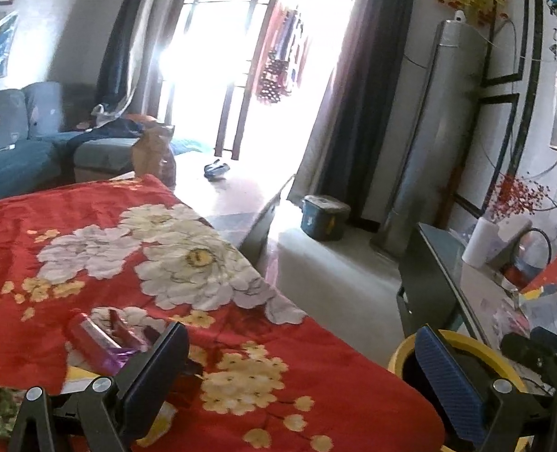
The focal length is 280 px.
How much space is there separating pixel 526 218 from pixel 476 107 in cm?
106.0

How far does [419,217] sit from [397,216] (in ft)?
0.50

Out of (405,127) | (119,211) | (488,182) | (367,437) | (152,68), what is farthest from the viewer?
(152,68)

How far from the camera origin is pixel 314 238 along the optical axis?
6.266ft

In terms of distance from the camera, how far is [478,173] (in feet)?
4.61

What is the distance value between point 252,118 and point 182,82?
0.82 meters

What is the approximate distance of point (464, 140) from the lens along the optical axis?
154.7 centimetres

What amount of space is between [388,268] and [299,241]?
2.018 ft

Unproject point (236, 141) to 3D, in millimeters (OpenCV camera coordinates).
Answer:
(-386, -775, 2474)

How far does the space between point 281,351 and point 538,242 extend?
1111 mm

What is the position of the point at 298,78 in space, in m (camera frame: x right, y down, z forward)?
(0.176, -1.529, 2.599)

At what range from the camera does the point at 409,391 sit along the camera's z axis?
0.21 metres

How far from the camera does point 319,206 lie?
1.83 metres

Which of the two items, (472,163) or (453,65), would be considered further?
(472,163)

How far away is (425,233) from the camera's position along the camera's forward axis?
116.8cm

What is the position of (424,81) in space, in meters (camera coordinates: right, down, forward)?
(1.005, -1.067, 1.617)

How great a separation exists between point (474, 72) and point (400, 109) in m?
0.65

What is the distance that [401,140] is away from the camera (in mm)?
1849

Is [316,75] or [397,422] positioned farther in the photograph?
[316,75]

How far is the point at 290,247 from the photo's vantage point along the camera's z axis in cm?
175.4

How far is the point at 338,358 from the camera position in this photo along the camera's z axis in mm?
251

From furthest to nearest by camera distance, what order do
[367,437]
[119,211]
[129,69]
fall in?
[129,69] > [119,211] > [367,437]

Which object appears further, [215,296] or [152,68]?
[152,68]
